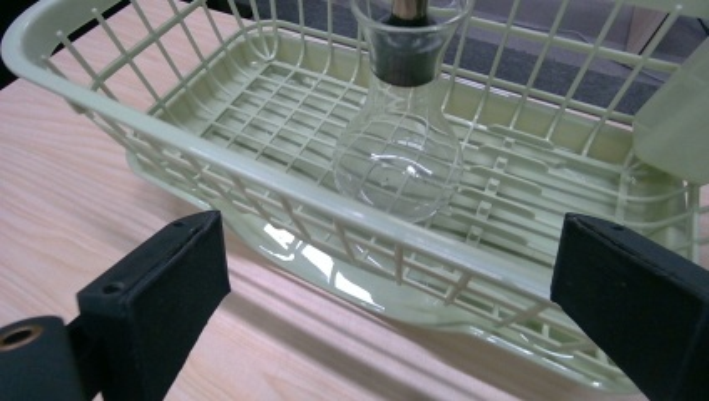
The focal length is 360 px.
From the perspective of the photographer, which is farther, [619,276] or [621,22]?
[621,22]

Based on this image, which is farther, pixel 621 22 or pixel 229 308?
pixel 621 22

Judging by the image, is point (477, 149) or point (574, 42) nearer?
point (574, 42)

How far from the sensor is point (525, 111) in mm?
299

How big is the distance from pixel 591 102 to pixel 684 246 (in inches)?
48.50

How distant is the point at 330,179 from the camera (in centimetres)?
29.0

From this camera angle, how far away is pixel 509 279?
0.116 meters

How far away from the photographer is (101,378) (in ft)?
0.193

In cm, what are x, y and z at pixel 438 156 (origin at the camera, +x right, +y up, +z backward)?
(4.7, 2.5, -20.3)

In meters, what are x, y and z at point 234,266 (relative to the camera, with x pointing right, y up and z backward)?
(-0.093, -0.052, -0.285)

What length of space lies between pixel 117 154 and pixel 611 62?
160.2 centimetres

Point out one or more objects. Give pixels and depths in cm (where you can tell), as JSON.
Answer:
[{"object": "dark stopper collar", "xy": [408, 52], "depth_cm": 16.4}, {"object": "pale green dish basket", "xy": [276, 189], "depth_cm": 13.9}, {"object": "glass flask", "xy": [400, 164]}]

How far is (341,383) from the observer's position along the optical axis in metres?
0.238

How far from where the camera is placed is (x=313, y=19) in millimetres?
1526

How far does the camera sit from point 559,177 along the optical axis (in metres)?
0.284

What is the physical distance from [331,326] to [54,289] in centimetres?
22.0

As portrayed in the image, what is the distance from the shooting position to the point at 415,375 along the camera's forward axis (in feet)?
0.782

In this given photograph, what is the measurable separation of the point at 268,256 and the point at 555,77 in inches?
54.40
